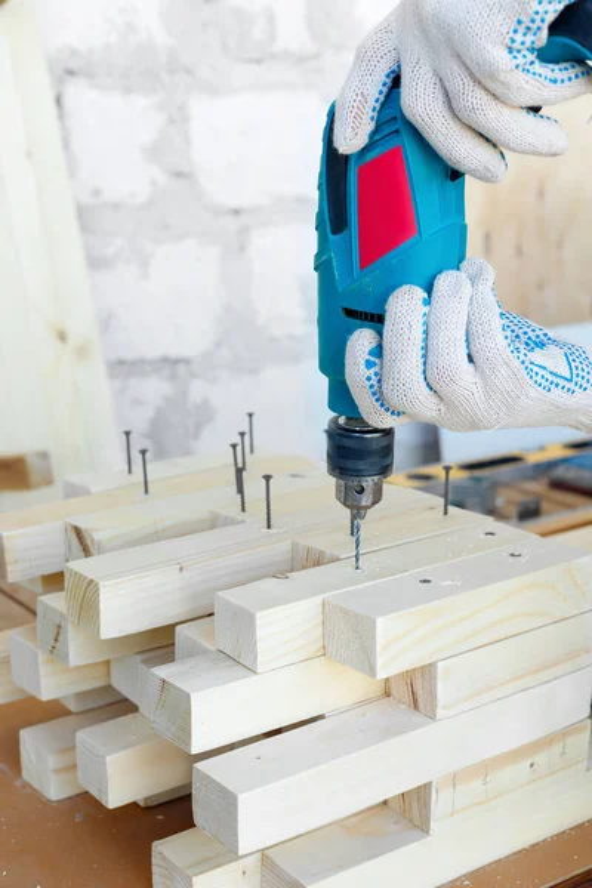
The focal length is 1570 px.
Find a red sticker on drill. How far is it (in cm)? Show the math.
Position in the image: (384, 206)
Opposite edges: (376, 261), (392, 148)
Span in pixels = √((392 - 376)² + (261 - 148)²) = 114 px
Physical span ≈ 7.1 cm
Depth = focal length · physical span / span in pixels = 1570 · 7.1 / 114 = 97.8 cm
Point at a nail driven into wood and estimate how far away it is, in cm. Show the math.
Position in the image: (447, 490)
Opposite edges: (446, 517), (447, 466)
Span in pixels = √((447 - 446)² + (517 - 466)²) = 51 px
Physical span ≈ 3.5 cm
Depth = focal length · physical span / span in pixels = 1570 · 3.5 / 51 = 107.7 cm
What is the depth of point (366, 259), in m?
0.990
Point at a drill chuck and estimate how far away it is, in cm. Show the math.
Position in the image: (358, 462)
Opposite edges: (354, 419), (363, 517)
Span in pixels = √((363 - 354)² + (517 - 419)²) = 98 px
Physical span ≈ 6.3 cm
Depth = focal length · physical span / span in pixels = 1570 · 6.3 / 98 = 100.9 cm
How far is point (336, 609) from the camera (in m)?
0.953
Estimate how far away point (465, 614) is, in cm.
97.3
